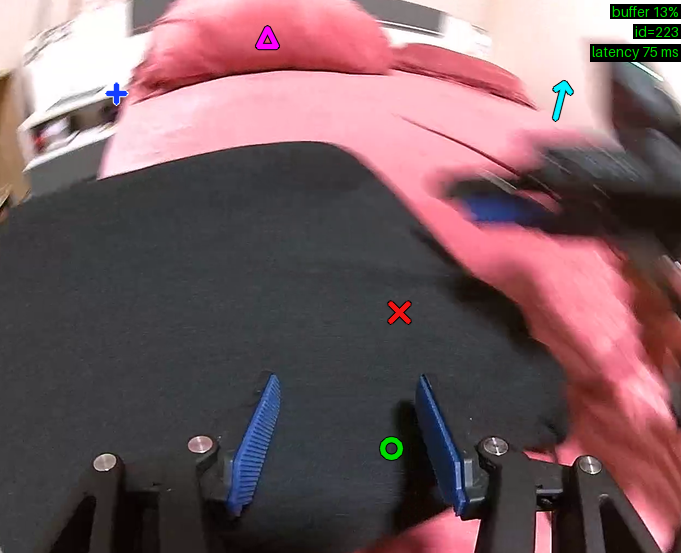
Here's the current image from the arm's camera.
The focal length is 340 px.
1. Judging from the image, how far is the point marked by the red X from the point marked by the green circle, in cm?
7.7 cm
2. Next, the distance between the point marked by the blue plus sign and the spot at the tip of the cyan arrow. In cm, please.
256.2 cm
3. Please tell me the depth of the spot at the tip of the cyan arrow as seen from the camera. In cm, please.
161.6 cm
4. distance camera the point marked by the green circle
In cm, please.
12.9 cm
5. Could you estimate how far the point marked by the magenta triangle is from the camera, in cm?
83.6 cm
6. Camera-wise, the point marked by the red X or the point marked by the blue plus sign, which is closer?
the point marked by the red X
